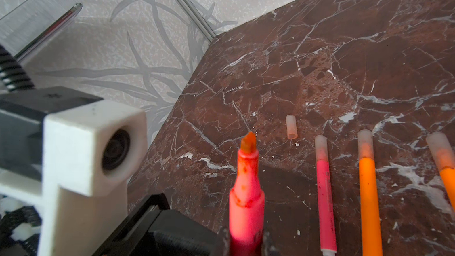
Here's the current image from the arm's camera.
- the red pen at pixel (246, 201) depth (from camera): 3 inches
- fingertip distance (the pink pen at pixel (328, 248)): 6 inches
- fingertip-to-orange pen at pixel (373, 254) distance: 6 inches
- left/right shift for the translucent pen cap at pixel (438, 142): right: 8 inches
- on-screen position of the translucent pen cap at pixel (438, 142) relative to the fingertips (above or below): above
